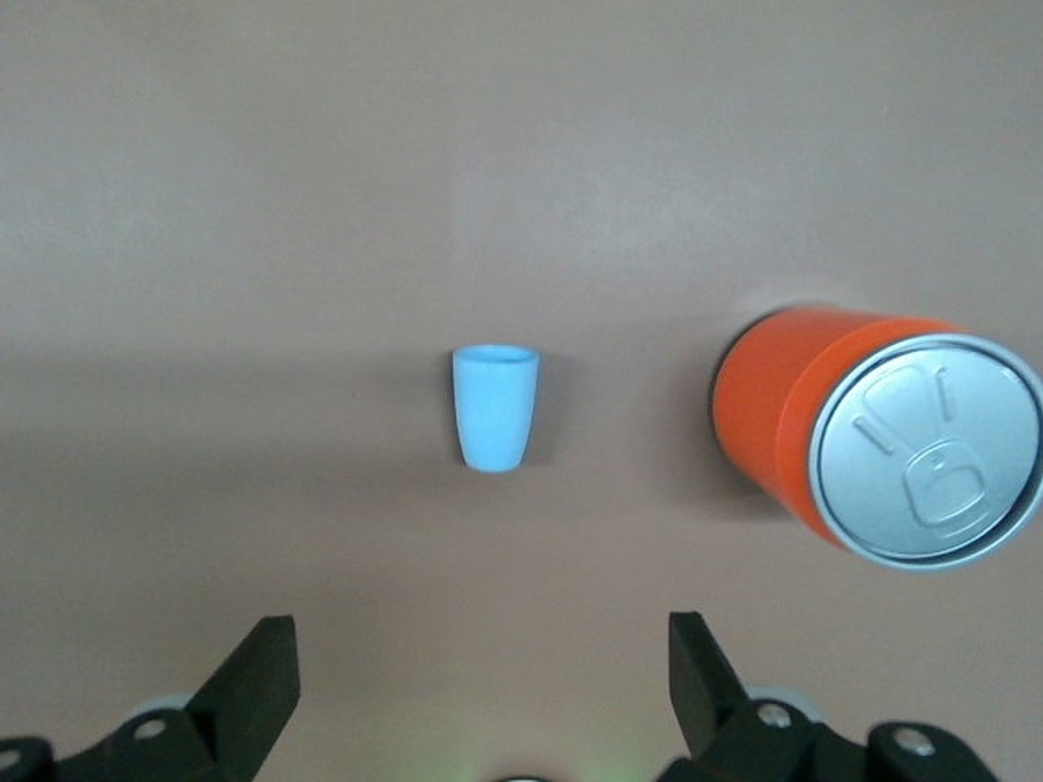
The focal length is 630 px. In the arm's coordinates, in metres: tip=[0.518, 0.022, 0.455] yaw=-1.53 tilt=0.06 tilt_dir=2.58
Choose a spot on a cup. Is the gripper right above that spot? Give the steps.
Cup: at (494, 375)
Spot straight below the gripper: (524, 385)
Gap right in the picture ~ -0.027 m
Gap up in the picture ~ 0.010 m
Picture right, in the arm's axes = (cos(yaw), sin(yaw)) = (cos(-1.53), sin(-1.53)) = (0.041, -0.999)
Picture up, in the arm's axes = (-sin(yaw), cos(yaw)) = (0.999, 0.041)
Move = gap right * picture right + gap up * picture up = -0.027 * (0.041, -0.999) + 0.010 * (0.999, 0.041) = (0.009, 0.027) m
New position = tip + move = (0.518, 0.022) + (0.009, 0.027) = (0.527, 0.049) m
Distance to move = sqrt(0.009**2 + 0.027**2) = 0.028 m
Lined up (within 0.02 m)? 0.028 >= 0.02, so no
